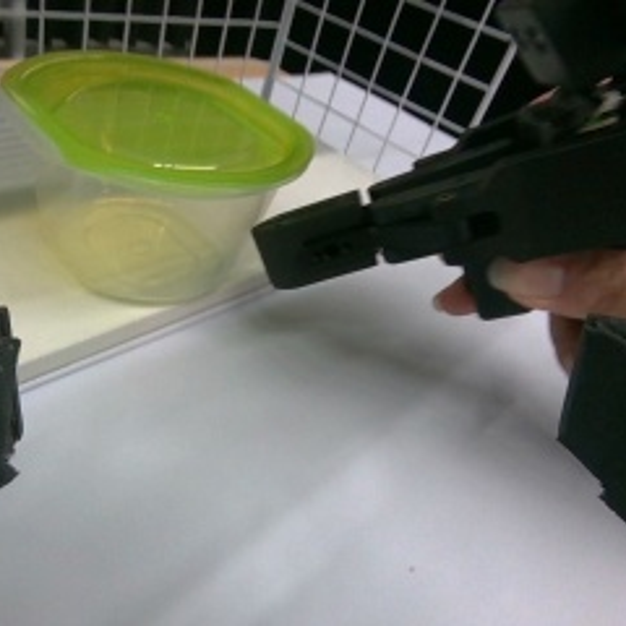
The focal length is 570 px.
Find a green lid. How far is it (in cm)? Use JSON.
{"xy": [149, 123], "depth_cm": 22.9}
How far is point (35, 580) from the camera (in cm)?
14.4
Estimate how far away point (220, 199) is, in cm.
18.0
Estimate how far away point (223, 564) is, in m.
0.160
